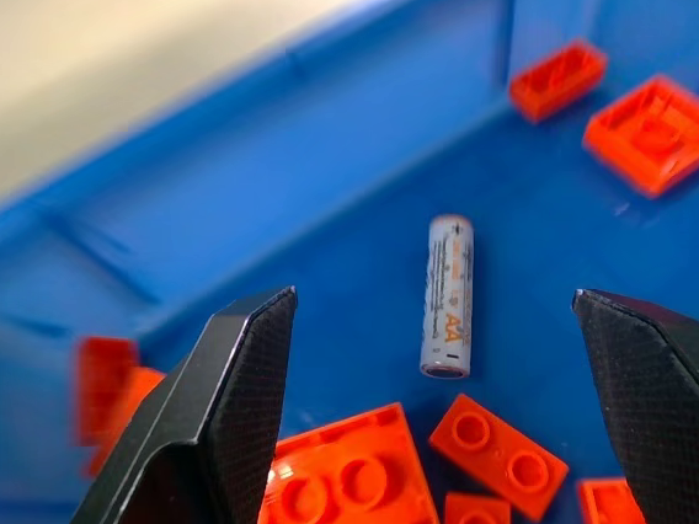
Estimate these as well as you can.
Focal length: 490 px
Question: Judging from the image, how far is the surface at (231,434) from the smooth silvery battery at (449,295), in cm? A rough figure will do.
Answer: 9

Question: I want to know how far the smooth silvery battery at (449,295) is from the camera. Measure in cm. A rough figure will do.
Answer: 14

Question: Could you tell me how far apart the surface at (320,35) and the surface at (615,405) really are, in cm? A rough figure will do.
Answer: 12

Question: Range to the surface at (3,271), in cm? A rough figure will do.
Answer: 12

